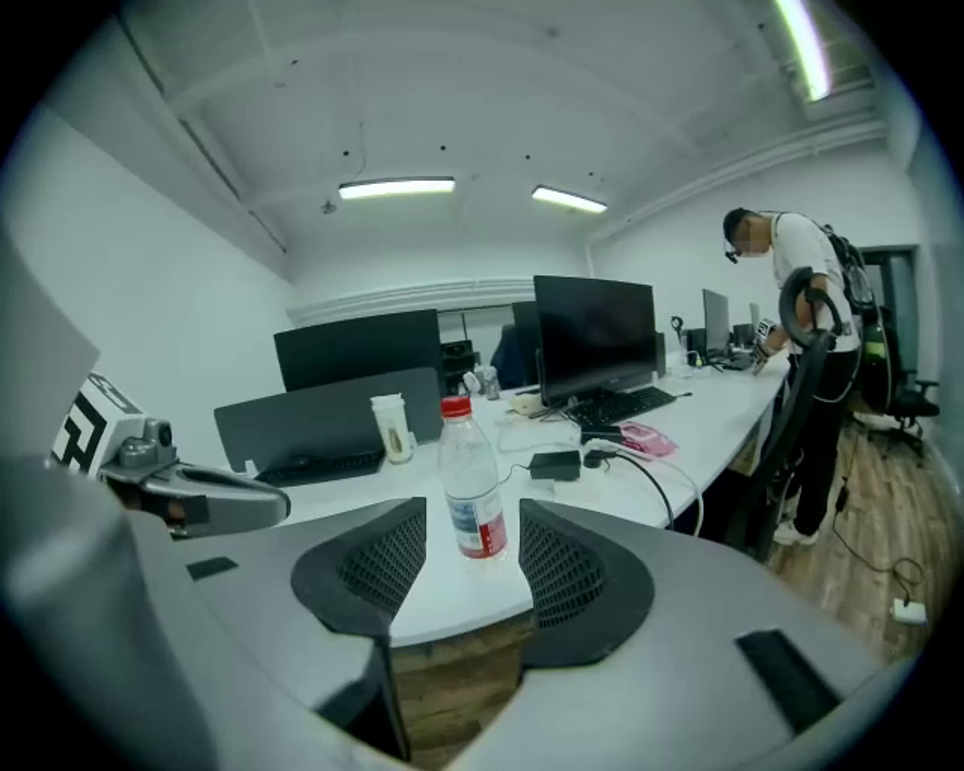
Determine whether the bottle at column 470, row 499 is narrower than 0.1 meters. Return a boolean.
True
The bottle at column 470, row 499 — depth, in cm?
22.4 centimeters.
